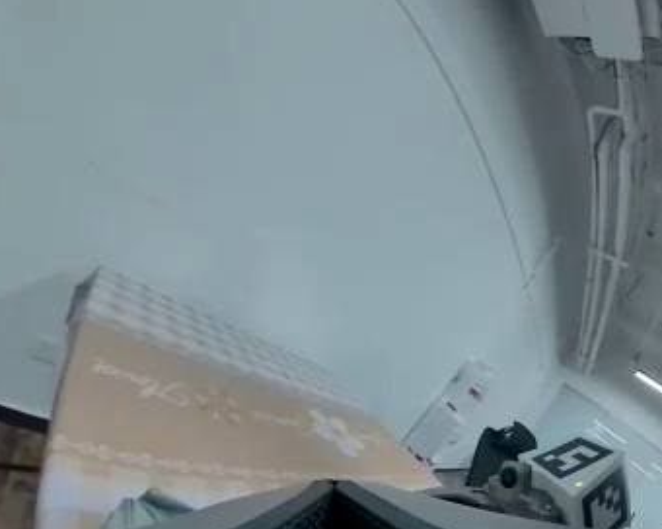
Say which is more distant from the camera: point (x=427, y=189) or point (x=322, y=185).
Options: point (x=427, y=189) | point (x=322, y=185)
point (x=427, y=189)
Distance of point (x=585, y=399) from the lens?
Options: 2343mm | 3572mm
3572mm
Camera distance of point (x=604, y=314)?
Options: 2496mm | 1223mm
2496mm
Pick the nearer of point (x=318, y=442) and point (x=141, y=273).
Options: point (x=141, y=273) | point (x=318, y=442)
point (x=318, y=442)
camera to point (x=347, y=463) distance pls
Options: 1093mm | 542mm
542mm
